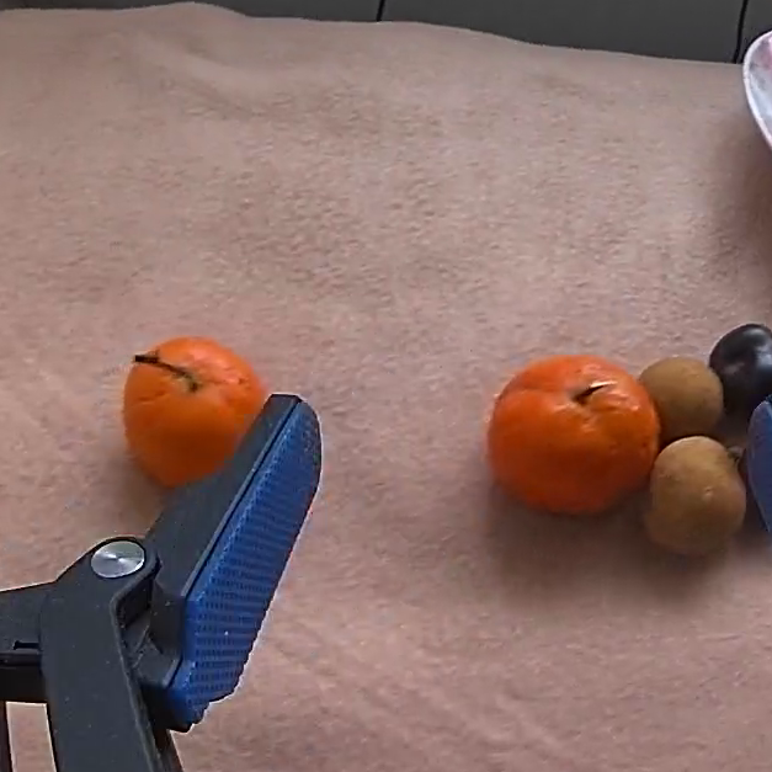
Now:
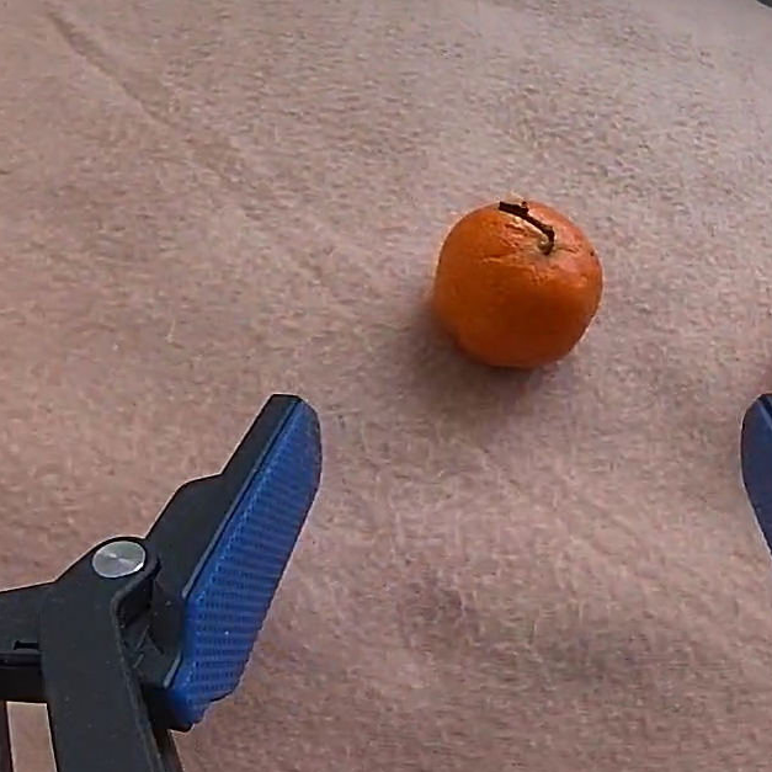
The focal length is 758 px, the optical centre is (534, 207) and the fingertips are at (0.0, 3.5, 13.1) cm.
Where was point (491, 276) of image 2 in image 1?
[146, 417]
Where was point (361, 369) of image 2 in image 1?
[77, 505]
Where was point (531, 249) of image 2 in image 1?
[179, 388]
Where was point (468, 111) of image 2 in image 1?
[183, 240]
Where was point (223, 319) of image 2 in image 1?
out of view
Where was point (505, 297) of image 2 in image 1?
[161, 434]
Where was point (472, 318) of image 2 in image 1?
[148, 452]
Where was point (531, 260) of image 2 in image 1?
[179, 398]
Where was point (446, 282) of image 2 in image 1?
[127, 422]
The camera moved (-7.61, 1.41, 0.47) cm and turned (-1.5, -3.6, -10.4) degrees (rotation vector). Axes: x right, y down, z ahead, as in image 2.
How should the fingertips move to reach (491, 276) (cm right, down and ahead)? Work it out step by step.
Match in image 1: (146, 417)
Lens distortion: too large to triangulate
Estimated depth ≈ 15.3 cm
Right of the camera = (x - centre x) · depth / focal length = (491 - 534) · 15.3 / 758 = -0.9 cm
Down from the camera = (y - centre y) · depth / focal length = (276 - 207) · 15.3 / 758 = 1.4 cm
From the fingertips = (right, down, depth) - fingertips = (-0.9, 1.4, 15.3) - (0.0, 3.5, 13.1) = (-0.9, -2.1, 2.2) cm
Between the fingers? no
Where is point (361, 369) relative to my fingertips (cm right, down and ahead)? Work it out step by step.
Match in image 1: (77, 505)
Lens distortion: too large to triangulate
Estimated depth ≈ 15.4 cm
Right of the camera = (x - centre x) · depth / focal length = (361 - 534) · 15.4 / 758 = -3.5 cm
Down from the camera = (y - centre y) · depth / focal length = (369 - 207) · 15.4 / 758 = 3.3 cm
From the fingertips = (right, down, depth) - fingertips = (-3.5, 3.3, 15.4) - (0.0, 3.5, 13.1) = (-3.5, -0.2, 2.3) cm
Between the fingers? no
